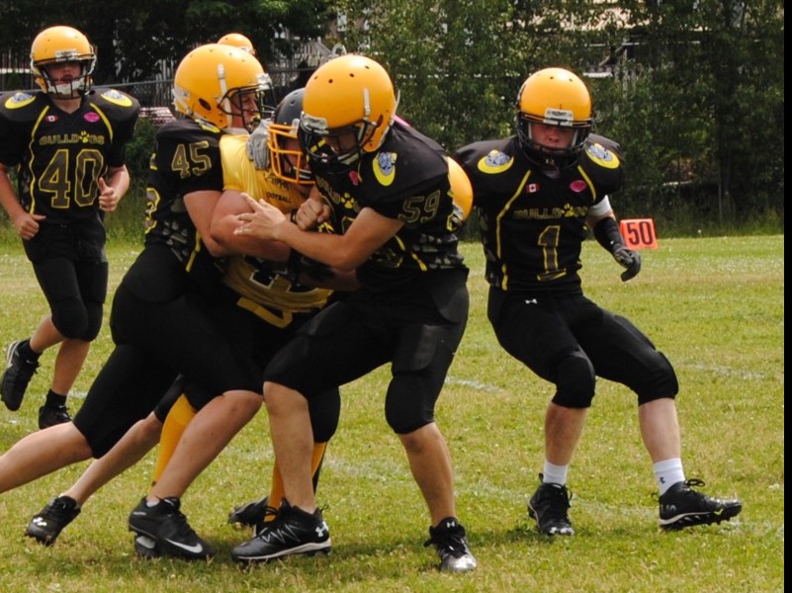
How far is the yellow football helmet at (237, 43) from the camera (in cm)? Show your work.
Edges: (217, 40), (255, 53)
True size ≈ 18.0 cm
Size in pixels = √((255 - 217)² + (53 - 40)²) = 40 px
Focal length ≈ 2850 px
Depth = focal length × true size / size in pixels = 2850 × 18.0 / 40 = 1282.5 cm
